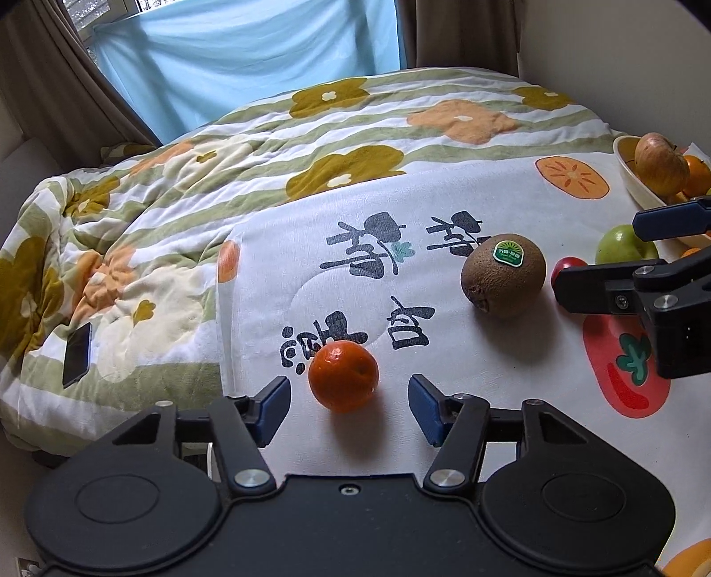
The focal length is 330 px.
Putting the orange at [341, 371] and the kiwi at [505, 271] in a lunchbox without changing their sideways order in the image, on which side does the orange at [341, 371] end up: left or right?

left

To put a marker next to the orange at [341, 371] on the side farthest from the kiwi at [505, 271], should it go on the left or right of the orange at [341, 371] in the photo?

left

